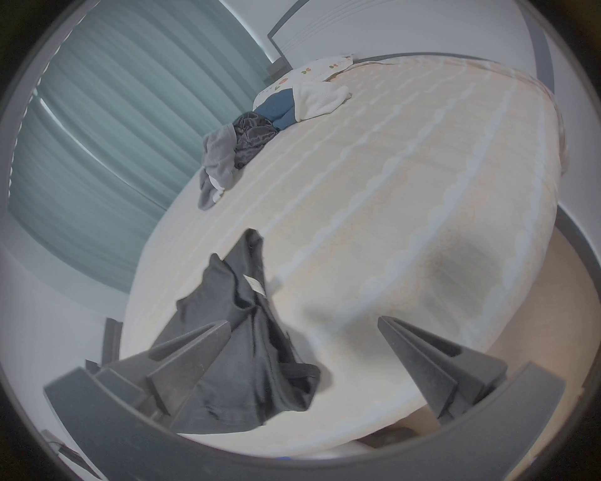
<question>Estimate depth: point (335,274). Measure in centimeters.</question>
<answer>14.6 cm</answer>
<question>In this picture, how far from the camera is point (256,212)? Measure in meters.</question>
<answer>0.266 m</answer>
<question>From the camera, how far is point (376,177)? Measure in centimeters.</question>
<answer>17.1 cm</answer>
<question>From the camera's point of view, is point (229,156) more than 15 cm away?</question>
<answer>yes</answer>
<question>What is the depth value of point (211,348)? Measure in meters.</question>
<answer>0.066 m</answer>
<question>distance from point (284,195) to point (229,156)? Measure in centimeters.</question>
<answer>26.2 cm</answer>
